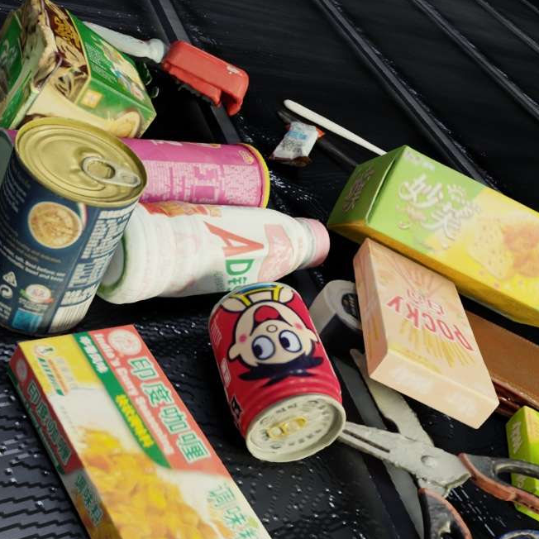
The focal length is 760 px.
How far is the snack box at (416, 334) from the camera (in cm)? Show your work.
Endpoints: (365, 239), (479, 427)
Physical size ~ 15.7 cm
Size in pixels = sqrt((479 - 365)**2 + (427 - 239)**2) = 220 px
Depth = focal length * physical size / size in pixels = 760 * 15.7 / 220 = 54.2 cm
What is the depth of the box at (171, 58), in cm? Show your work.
Endpoints: (84, 22), (238, 112)
Physical size ~ 16.8 cm
Size in pixels = sqrt((238 - 84)**2 + (112 - 22)**2) = 178 px
Depth = focal length * physical size / size in pixels = 760 * 16.8 / 178 = 71.7 cm
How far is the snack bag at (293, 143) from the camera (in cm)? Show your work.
Endpoints: (308, 123), (287, 164)
Physical size ~ 4.7 cm
Size in pixels = sqrt((308 - 287)**2 + (164 - 123)**2) = 46 px
Depth = focal length * physical size / size in pixels = 760 * 4.7 / 46 = 77.7 cm
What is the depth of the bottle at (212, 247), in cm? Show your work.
Endpoints: (106, 269), (330, 241)
Physical size ~ 16.2 cm
Size in pixels = sqrt((330 - 106)**2 + (269 - 241)**2) = 226 px
Depth = focal length * physical size / size in pixels = 760 * 16.2 / 226 = 54.5 cm
